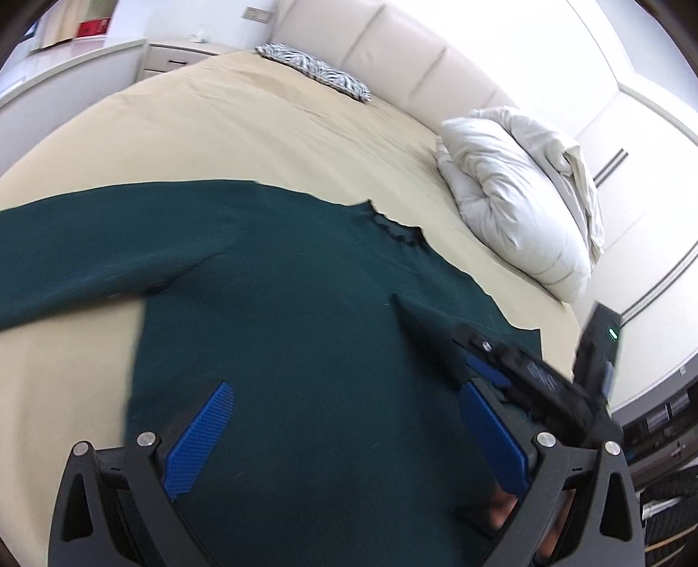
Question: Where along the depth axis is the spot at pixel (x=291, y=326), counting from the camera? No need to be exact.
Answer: I'd estimate 195 mm.

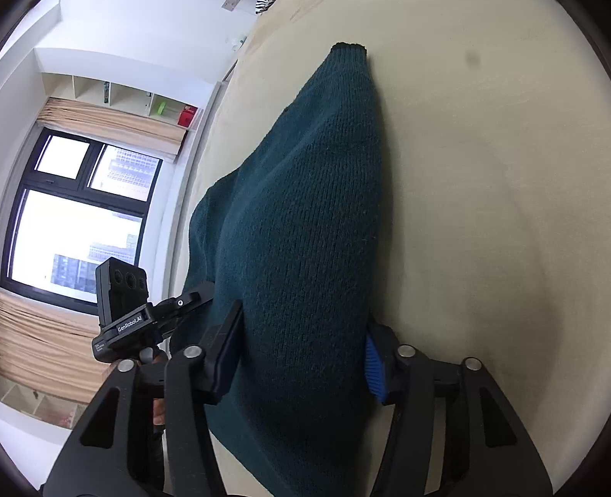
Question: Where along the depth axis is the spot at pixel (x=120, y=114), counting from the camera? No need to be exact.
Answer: I'd estimate 1600 mm.

